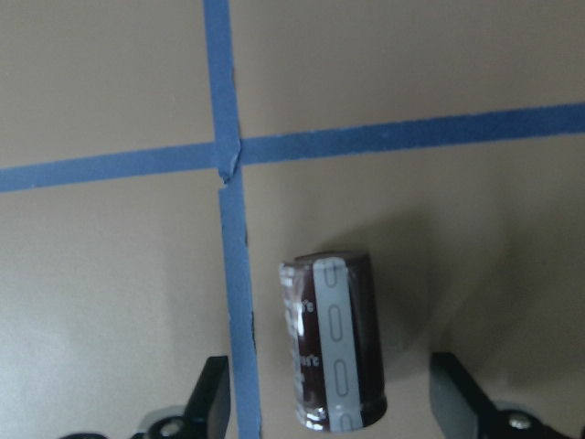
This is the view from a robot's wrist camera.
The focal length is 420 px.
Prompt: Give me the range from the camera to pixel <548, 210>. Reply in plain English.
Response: 5.5 inches or so.

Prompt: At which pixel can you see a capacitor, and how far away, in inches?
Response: <330, 339>, 4.9 inches

